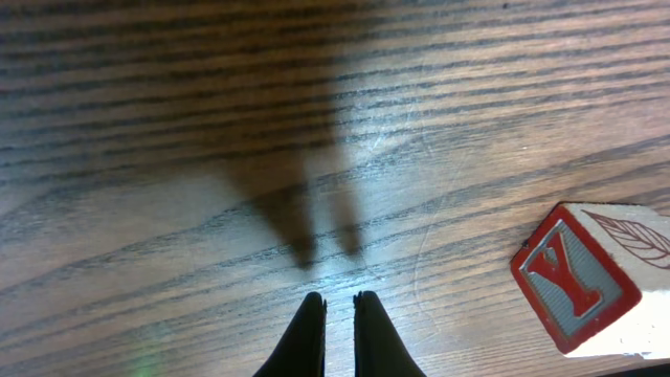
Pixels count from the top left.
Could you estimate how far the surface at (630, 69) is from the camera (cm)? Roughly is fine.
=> approx. 7 centimeters
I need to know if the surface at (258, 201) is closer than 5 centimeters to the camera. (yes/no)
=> no
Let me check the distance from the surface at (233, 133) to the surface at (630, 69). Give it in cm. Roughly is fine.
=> approx. 8 centimeters
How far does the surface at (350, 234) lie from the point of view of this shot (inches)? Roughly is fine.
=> approx. 4 inches
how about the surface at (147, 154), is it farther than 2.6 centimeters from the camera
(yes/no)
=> yes
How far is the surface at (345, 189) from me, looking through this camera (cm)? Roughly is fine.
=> approx. 8 centimeters
